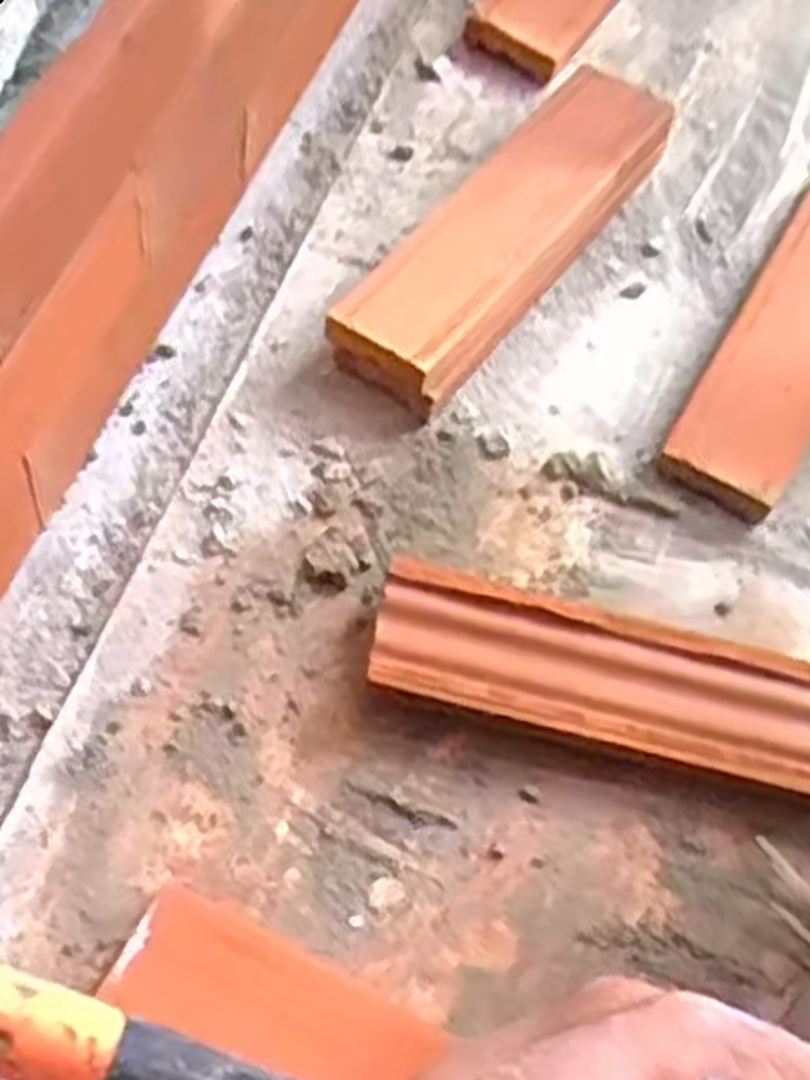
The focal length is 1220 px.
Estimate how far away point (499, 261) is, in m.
0.600
